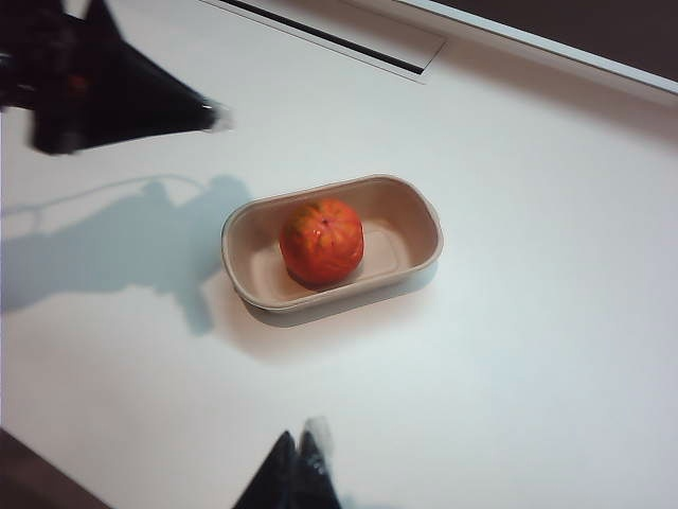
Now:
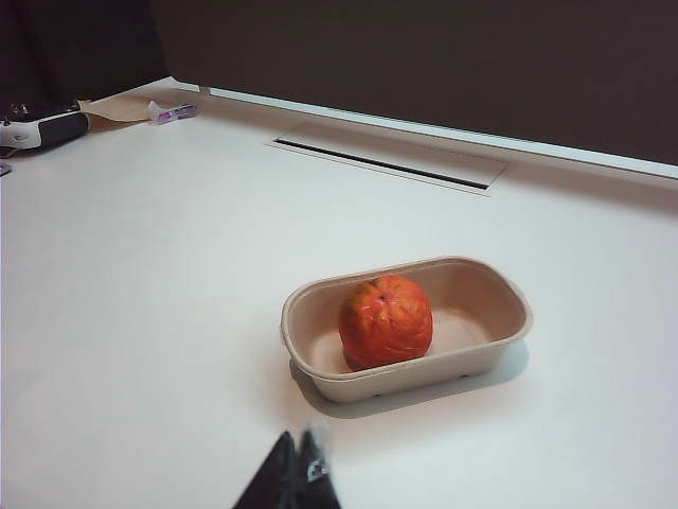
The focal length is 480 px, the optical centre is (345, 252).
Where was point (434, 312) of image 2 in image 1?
[364, 225]
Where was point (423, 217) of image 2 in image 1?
[358, 109]
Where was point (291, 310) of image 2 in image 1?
[232, 230]
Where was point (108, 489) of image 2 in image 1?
[86, 396]
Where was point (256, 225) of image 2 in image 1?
hidden
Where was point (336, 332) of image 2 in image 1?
[276, 244]
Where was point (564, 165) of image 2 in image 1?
[501, 46]
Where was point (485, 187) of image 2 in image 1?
[421, 71]
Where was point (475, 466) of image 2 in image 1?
[387, 363]
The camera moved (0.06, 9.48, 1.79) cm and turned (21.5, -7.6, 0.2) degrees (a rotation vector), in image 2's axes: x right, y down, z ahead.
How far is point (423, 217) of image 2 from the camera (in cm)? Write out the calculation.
In image 1: (358, 109)
Lens distortion: small
Corrected for the turn = (358, 109) rotated by (-21.5, 7.6, -0.2) degrees = (421, 293)
Shift in y = 293 - 217 = 76 px
Pixels from centre = 293 - 252 = 41 px
Depth = (focal length · move down - pixels from centre · move ahead) / shift = (480 · 9.48 - 41 · 1.79) / 76 = (4550.4 - 73.39) / 76 = 4477.01 / 76 = 58.9 cm
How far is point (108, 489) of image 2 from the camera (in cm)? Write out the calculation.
In image 1: (86, 396)
Lens distortion: small
Corrected for the turn = (86, 396) rotated by (-21.5, 7.6, -0.2) degrees = (121, 611)
Shift in y = 611 - 489 = 122 px
Pixels from centre = 611 - 252 = 359 px
Depth = (focal length · move down - pixels from centre · move ahead) / shift = (480 · 9.48 - 359 · 1.79) / 122 = (4550.4 - 642.61) / 122 = 3907.79 / 122 = 32.0 cm
